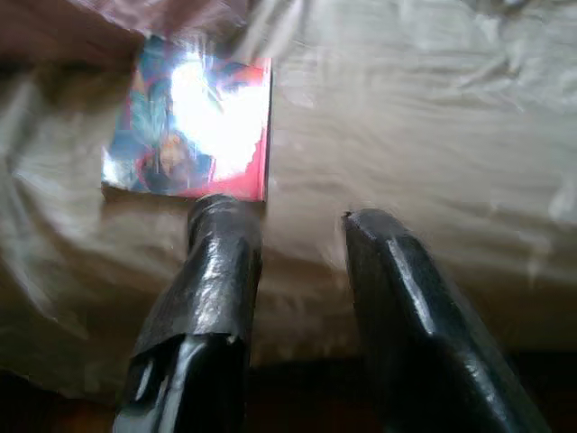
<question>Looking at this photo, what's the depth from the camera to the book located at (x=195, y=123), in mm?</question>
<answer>About 383mm</answer>
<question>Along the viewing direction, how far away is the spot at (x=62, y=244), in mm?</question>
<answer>About 308mm</answer>
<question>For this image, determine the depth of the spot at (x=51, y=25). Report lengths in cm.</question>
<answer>About 37.9cm</answer>
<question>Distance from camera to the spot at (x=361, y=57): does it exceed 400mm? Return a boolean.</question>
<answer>True</answer>
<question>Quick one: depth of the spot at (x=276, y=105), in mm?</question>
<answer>About 431mm</answer>
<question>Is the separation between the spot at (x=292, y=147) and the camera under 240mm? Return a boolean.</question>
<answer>False</answer>
